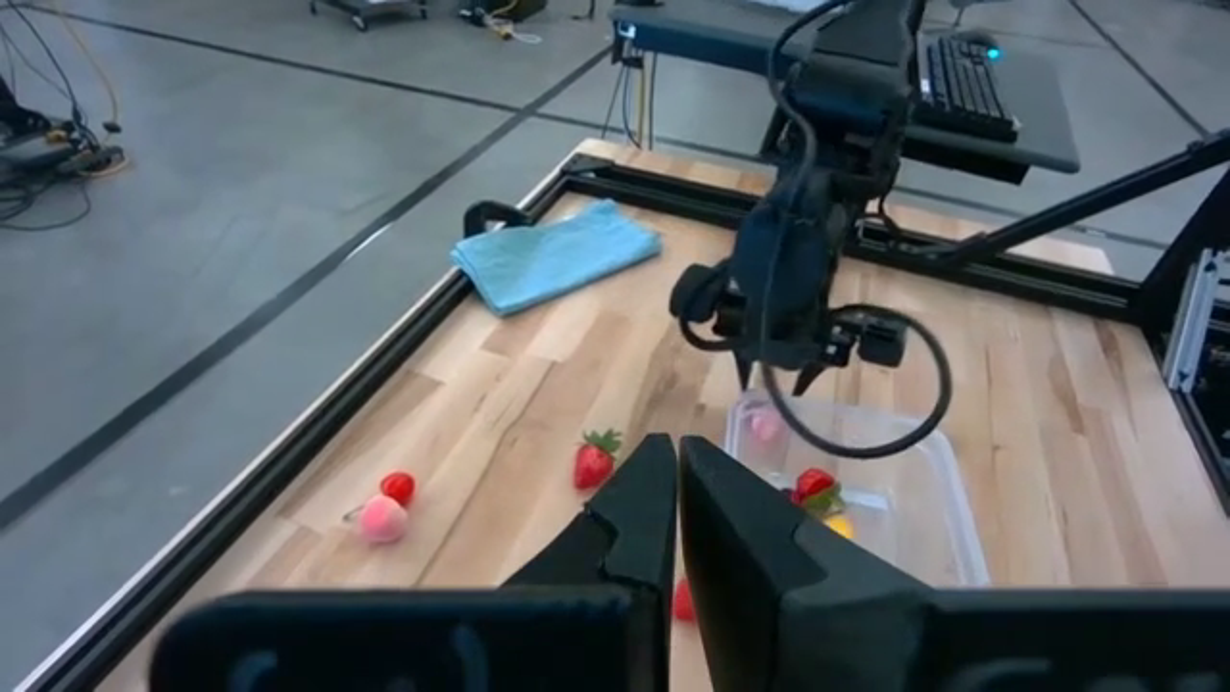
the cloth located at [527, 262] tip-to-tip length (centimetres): 19.8
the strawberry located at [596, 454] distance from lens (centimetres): 45.8
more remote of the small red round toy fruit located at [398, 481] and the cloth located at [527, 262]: cloth
